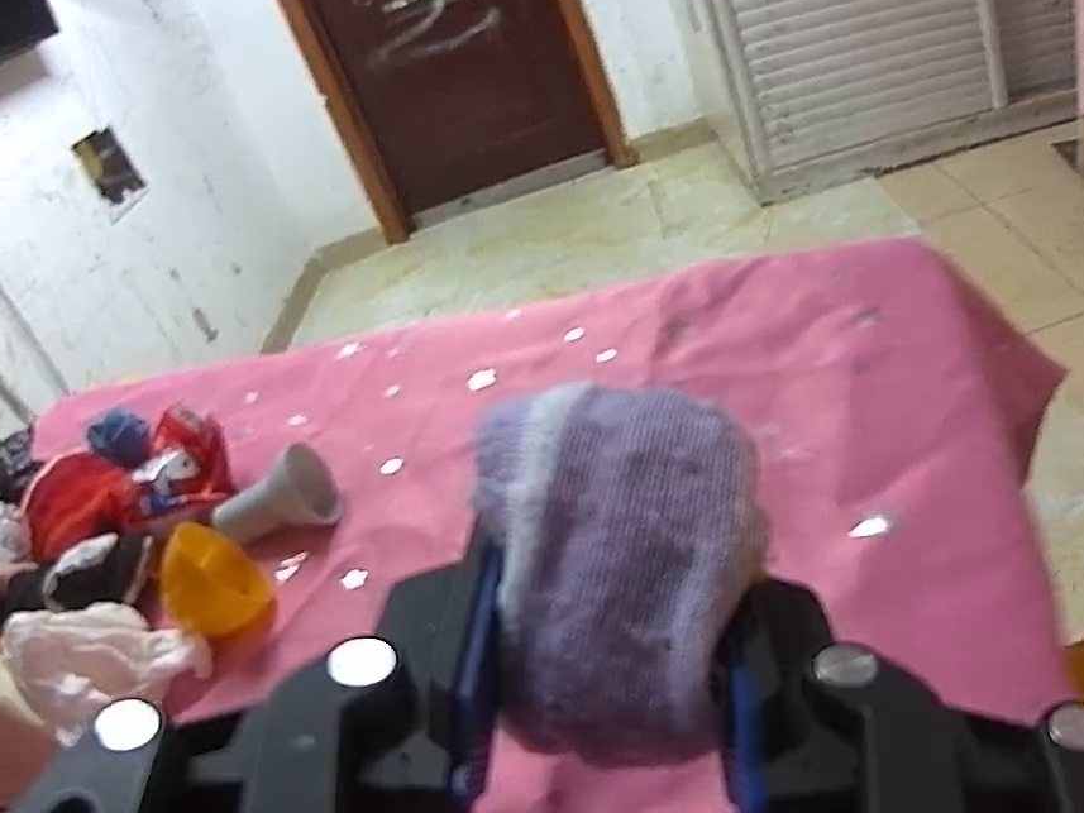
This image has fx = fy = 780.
How far apart are the grey cone at x=285, y=495 and the orange cup at x=215, y=583 in real space, point to point? Roughly is fine.
About 5 centimeters

Could you estimate how far the orange cup is from the camera? Roughly is fine.
About 24 centimeters

Jaw opening for the purple knit sock? Roughly is fine.
About 3 centimeters

Please tell me the depth of the purple knit sock as seen from the camera. Roughly is fine.
About 10 centimeters

